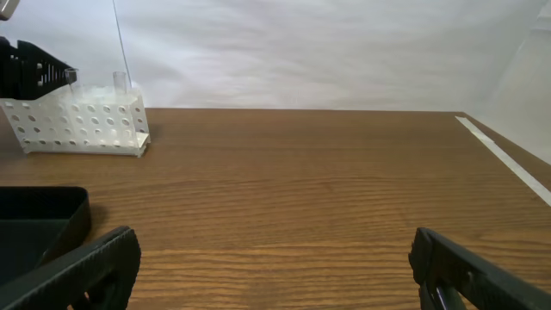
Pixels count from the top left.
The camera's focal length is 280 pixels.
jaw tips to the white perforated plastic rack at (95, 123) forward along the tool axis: 31 cm.
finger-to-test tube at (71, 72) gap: 44 cm.
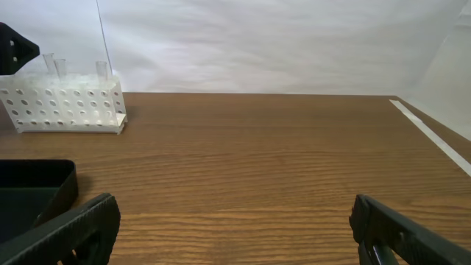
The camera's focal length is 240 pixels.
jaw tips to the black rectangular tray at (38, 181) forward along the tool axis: 18 cm.
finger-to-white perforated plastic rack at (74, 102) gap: 43 cm.
